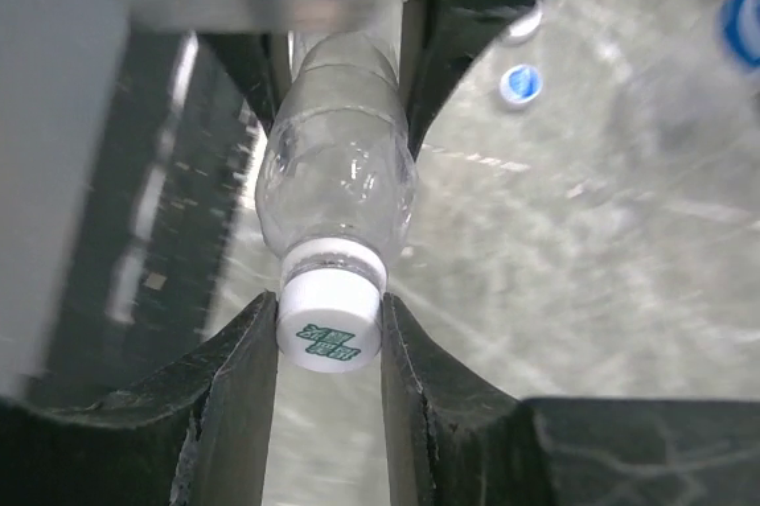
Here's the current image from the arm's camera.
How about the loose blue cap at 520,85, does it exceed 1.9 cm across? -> yes
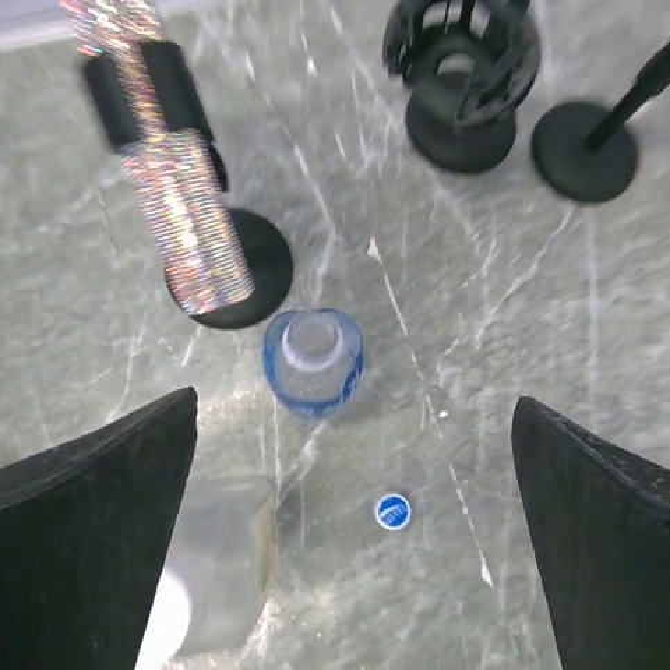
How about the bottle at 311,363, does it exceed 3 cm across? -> yes
